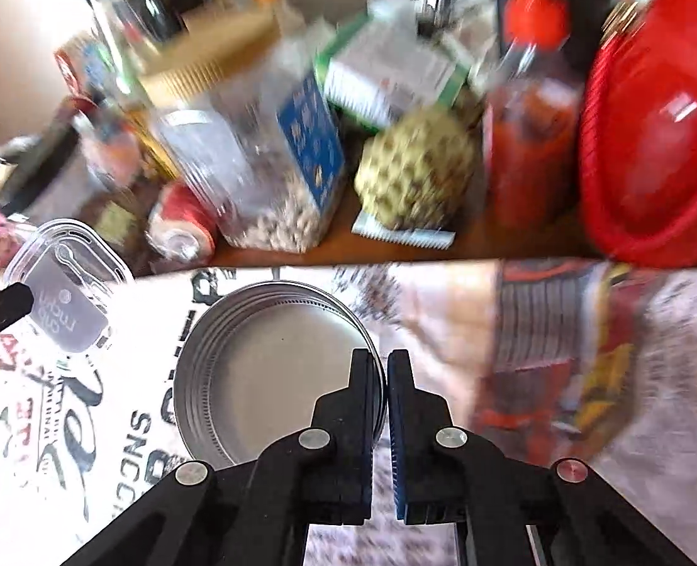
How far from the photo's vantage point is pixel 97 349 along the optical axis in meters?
0.285

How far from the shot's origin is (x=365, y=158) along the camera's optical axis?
262mm

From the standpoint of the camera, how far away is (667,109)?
0.123 meters

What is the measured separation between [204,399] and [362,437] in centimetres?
7.3

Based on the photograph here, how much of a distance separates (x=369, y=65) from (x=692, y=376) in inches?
12.74

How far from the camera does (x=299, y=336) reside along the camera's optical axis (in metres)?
0.136

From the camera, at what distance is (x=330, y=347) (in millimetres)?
133

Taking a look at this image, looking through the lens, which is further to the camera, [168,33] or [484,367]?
[168,33]

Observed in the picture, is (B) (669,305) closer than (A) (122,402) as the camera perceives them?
Yes

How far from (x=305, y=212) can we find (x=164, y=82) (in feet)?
0.441

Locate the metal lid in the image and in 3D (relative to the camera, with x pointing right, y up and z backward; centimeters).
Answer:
(271,366), at (-2.8, -3.0, -13.5)

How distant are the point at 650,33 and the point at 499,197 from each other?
153 millimetres

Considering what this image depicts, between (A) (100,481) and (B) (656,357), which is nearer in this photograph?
(B) (656,357)

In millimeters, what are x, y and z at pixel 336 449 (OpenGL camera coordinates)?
(-3, -37, -81)

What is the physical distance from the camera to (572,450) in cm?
16.5

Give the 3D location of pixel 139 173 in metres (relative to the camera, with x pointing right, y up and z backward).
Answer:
(-0.182, 0.092, -0.290)

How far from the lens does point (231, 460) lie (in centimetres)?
12.6

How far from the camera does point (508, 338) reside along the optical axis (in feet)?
0.682
